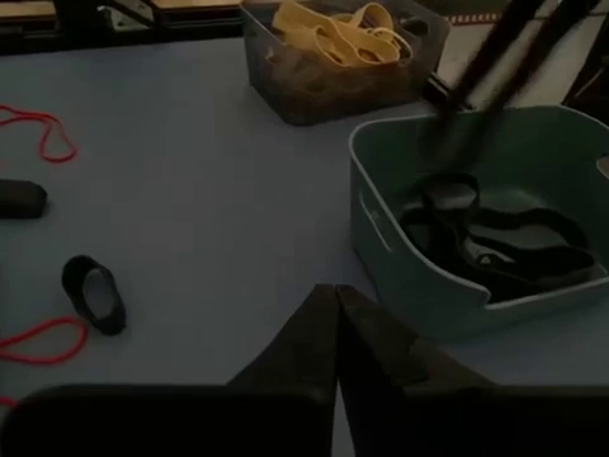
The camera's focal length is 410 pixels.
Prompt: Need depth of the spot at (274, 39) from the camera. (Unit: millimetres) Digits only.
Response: 397

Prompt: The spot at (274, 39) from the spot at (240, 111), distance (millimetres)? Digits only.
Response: 78

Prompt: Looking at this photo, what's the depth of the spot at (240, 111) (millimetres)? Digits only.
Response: 431

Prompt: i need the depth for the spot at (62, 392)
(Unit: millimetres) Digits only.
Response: 34

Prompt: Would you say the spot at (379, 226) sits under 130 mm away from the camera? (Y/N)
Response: N

